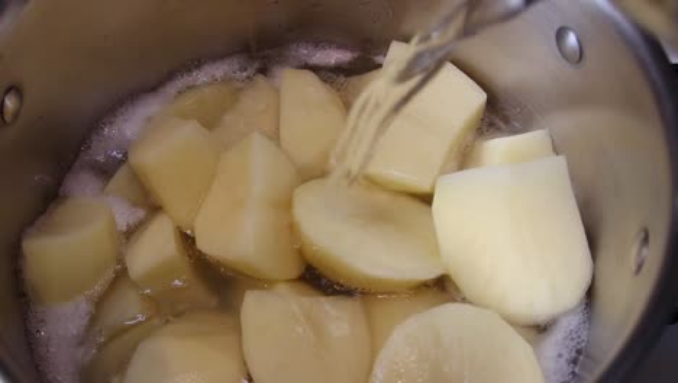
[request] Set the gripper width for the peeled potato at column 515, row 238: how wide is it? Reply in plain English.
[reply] Side to side, the width of the peeled potato at column 515, row 238 is about 5.1 centimetres.
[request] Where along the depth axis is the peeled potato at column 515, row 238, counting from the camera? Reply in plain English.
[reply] The peeled potato at column 515, row 238 lies at roughly 44.4 centimetres from the camera.
